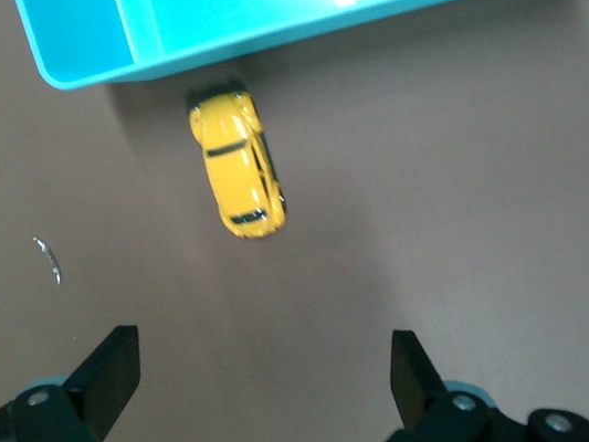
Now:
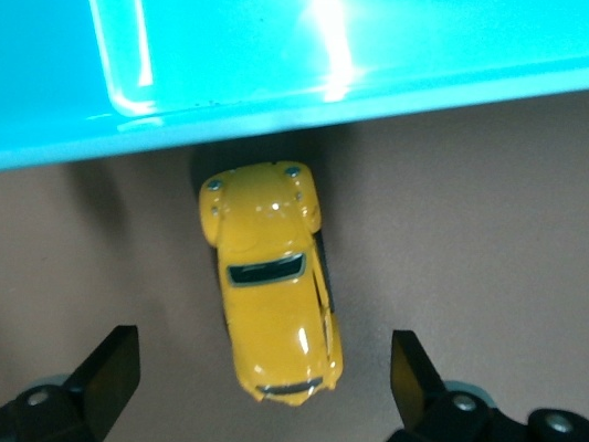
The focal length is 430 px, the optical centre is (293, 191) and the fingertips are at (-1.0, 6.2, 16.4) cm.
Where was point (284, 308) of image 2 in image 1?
[237, 168]
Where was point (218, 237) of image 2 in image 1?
[201, 136]
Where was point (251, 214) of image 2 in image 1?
[216, 121]
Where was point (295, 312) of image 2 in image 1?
[244, 169]
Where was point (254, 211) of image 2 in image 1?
[218, 119]
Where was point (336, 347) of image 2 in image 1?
[276, 197]
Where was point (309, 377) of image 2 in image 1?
[258, 208]
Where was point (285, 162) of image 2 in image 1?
[235, 91]
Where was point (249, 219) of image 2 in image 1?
[215, 123]
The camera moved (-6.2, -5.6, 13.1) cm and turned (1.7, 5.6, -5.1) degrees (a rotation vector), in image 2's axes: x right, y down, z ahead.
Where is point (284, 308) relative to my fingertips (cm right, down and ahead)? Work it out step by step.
Match in image 1: (237, 168)
Lens distortion: small
With the camera's turn undone = (237, 168) rotated by (-1.7, -5.6, 5.1) degrees = (195, 174)
Disparity in y = 174 − 308 = -134 px
Pixels from centre = 174 − 191 = -17 px
Depth = (focal length × move down − pixels from centre × move ahead) / disparity = (430 × (-5.6) − (-17) × 13.1) / (-134) = (-2408 − (-222.7)) / (-134) = -2185.3 / (-134) = 16.3 cm
Right of the camera = (x − centre x) × depth / focal length = (284 − 293) × 16.3 / 430 = -0.3 cm
Down from the camera = (y − centre y) × depth / focal length = (308 − 191) × 16.3 / 430 = 4.4 cm
From the fingertips = (right, down, depth) − fingertips = (-0.3, 4.4, 16.3) − (-1.0, 6.2, 16.4) = (0.7, -1.8, -0.1) cm
Between the fingers? maybe
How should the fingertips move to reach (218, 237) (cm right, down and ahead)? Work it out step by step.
Match in image 1: (201, 136)
Lens distortion: small
With the camera's turn undone = (201, 136) rotated by (-1.7, -5.6, 5.1) degrees = (161, 138)
Disparity in y = 138 − 237 = -99 px
Pixels from centre = 138 − 191 = -53 px
Depth = (focal length × move down − pixels from centre × move ahead) / disparity = (430 × (-5.6) − (-53) × 13.1) / (-99) = (-2408 − (-694.3)) / (-99) = -1713.7 / (-99) = 17.3 cm
Right of the camera = (x − centre x) × depth / focal length = (218 − 293) × 17.3 / 430 = -3.0 cm
Down from the camera = (y − centre y) × depth / focal length = (237 − 191) × 17.3 / 430 = 1.9 cm
From the fingertips = (right, down, depth) − fingertips = (-3.0, 1.9, 17.3) − (-1.0, 6.2, 16.4) = (-2.0, -4.3, 0.9) cm
Between the fingers? no
